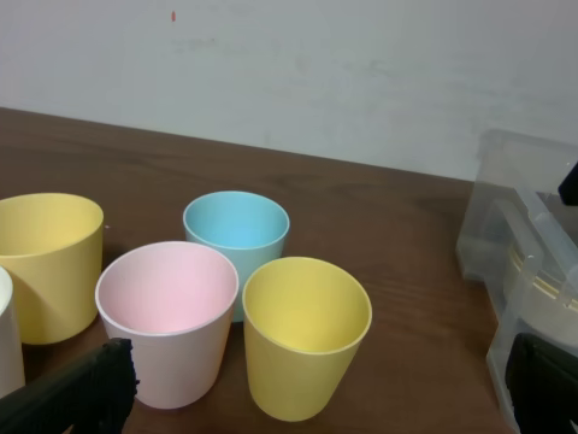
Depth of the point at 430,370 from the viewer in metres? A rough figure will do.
0.30 meters.
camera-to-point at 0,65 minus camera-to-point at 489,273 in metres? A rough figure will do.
0.21 meters.
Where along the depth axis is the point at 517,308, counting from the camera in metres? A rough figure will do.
0.26 meters.
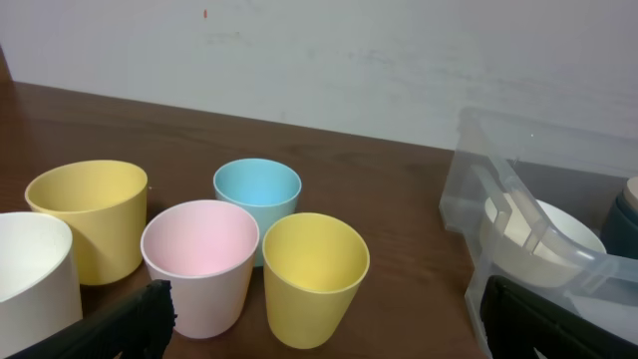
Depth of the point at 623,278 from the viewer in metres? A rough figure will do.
0.18 meters.
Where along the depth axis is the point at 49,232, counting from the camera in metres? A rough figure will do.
0.22 meters.
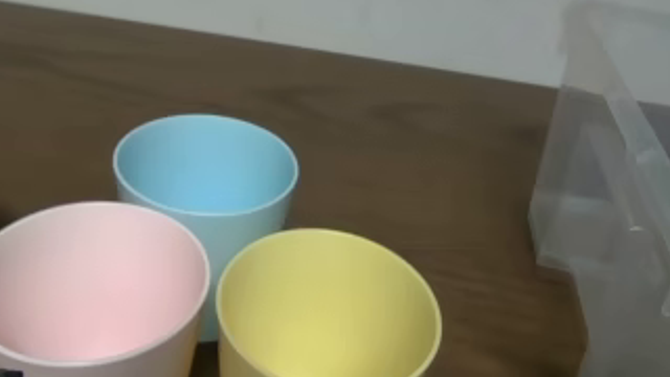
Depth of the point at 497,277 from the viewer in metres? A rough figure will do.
0.39 meters.
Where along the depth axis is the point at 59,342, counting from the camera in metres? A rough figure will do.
0.26 meters.
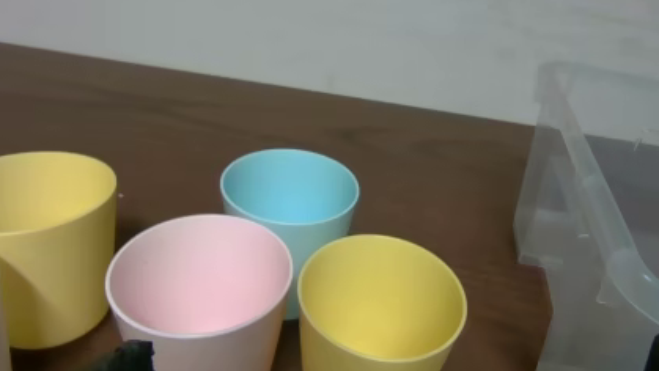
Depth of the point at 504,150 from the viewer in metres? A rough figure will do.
0.53 meters.
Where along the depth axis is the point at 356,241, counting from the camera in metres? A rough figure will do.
0.25 meters.
